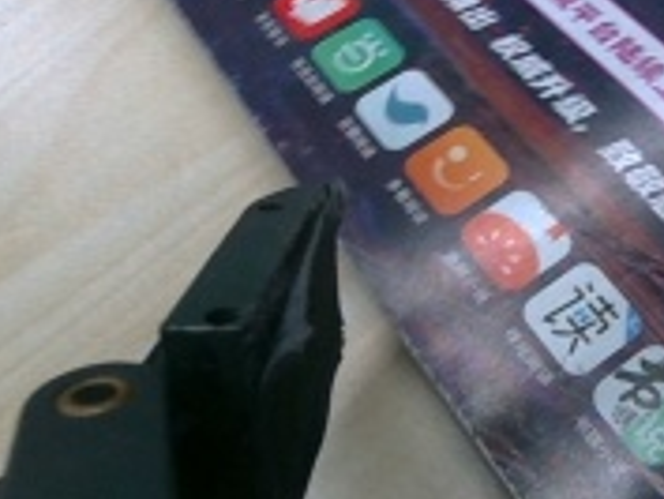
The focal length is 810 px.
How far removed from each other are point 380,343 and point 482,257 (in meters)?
0.022

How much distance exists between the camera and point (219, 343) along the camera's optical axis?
0.070m

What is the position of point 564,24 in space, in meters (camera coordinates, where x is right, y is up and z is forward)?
(0.039, 0.038, 0.130)

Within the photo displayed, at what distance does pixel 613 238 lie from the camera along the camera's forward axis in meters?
0.100

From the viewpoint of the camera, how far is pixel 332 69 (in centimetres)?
13.8

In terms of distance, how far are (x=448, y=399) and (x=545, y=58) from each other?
56 millimetres

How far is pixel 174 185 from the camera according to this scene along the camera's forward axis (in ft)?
0.473

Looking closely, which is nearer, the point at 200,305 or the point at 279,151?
the point at 200,305

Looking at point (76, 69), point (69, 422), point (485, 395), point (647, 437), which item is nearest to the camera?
point (69, 422)

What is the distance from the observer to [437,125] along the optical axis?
123 millimetres

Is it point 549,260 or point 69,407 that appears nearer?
point 69,407

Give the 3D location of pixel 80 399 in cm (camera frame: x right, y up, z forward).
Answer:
(-1.9, -1.2, 7.0)

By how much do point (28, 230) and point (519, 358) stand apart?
0.087 m

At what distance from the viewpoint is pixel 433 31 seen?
0.450ft

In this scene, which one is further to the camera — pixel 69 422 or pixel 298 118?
pixel 298 118

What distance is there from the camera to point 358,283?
115mm

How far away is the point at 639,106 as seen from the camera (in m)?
0.114

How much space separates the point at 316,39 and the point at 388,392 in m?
0.066

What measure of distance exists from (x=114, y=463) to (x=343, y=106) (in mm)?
81

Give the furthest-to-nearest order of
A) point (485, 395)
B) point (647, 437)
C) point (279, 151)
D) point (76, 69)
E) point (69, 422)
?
point (76, 69)
point (279, 151)
point (485, 395)
point (647, 437)
point (69, 422)

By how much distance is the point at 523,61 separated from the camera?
12.7 cm

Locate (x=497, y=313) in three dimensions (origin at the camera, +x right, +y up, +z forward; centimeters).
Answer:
(2.2, -0.8, 10.5)

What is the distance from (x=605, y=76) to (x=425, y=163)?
3.2 centimetres
